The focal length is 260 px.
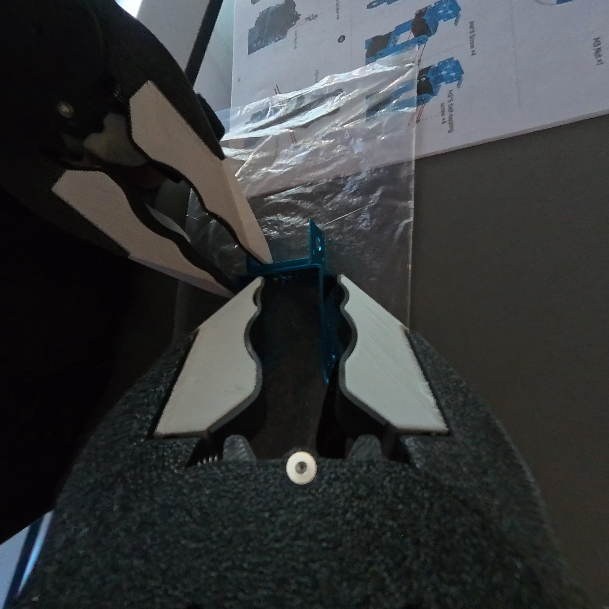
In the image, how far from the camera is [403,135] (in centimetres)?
15.1

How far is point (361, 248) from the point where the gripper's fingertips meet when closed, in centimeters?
4.0

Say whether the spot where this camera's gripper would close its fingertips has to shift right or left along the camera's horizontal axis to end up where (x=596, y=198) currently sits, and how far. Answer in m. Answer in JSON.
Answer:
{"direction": "right", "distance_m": 0.131}

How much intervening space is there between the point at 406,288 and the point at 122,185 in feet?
0.52

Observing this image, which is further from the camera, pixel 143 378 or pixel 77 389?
pixel 77 389

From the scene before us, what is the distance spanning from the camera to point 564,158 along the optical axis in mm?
120

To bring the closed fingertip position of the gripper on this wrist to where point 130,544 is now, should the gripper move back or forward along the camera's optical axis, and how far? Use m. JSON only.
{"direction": "back", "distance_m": 0.110}

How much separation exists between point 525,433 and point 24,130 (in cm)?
25.3

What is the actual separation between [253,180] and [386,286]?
12.9 centimetres

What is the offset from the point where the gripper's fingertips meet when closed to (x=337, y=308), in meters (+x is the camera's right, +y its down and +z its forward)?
(0.018, 0.017, -0.015)

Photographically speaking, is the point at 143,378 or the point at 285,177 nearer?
the point at 143,378

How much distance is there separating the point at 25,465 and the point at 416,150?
347 mm

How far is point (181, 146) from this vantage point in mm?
122

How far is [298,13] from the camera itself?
0.636 ft

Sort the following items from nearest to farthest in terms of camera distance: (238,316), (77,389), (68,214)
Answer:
(238,316), (68,214), (77,389)

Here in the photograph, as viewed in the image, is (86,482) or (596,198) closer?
(86,482)

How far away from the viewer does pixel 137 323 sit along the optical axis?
228 mm

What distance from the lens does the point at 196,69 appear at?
1348mm

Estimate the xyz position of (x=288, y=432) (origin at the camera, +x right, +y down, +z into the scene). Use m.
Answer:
(-0.010, 0.079, 0.159)

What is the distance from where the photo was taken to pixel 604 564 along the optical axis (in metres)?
0.10

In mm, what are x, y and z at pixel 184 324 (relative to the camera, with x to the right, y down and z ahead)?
(-97, 16, 206)

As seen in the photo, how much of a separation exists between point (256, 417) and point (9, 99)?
0.16 metres

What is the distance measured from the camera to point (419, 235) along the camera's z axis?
0.468 ft

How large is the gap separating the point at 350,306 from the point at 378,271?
52 millimetres

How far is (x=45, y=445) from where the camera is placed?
200 mm

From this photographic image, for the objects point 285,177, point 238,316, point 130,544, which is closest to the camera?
point 130,544

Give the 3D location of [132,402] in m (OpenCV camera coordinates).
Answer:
(-0.046, 0.026, 0.069)
